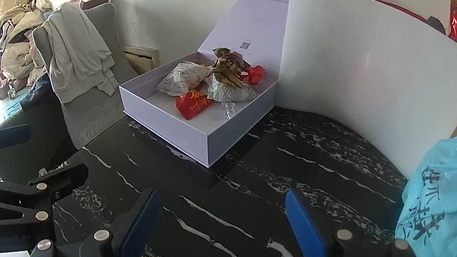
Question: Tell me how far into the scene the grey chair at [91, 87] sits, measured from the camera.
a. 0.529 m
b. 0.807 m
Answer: b

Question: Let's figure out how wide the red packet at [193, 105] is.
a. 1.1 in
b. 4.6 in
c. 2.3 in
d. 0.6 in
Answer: c

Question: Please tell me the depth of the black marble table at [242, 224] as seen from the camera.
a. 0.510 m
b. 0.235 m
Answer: b

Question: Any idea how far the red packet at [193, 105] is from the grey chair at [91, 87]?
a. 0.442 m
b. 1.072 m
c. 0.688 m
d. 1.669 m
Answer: c

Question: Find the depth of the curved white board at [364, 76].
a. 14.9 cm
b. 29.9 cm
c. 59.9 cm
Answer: b

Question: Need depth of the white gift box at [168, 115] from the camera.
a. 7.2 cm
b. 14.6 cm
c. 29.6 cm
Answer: c

